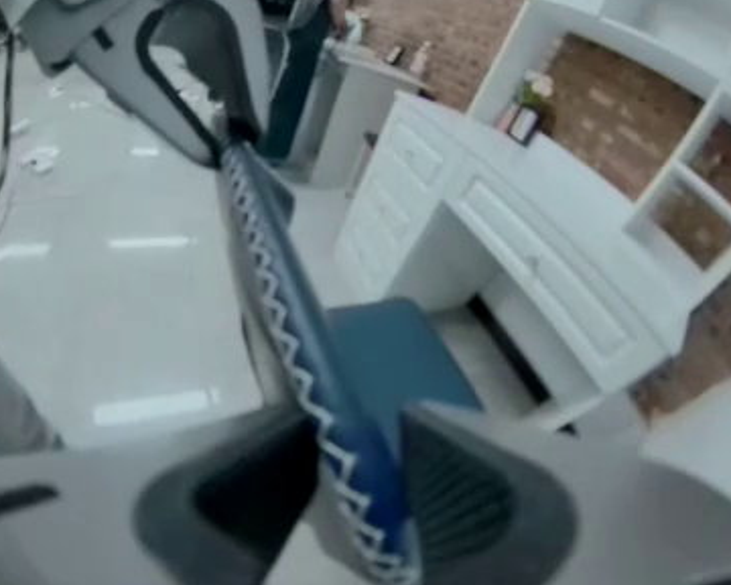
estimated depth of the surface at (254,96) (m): 0.149
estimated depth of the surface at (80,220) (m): 0.935
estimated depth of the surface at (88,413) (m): 0.625
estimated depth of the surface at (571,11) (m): 0.644
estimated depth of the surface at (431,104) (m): 0.979
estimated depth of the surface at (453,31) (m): 1.369
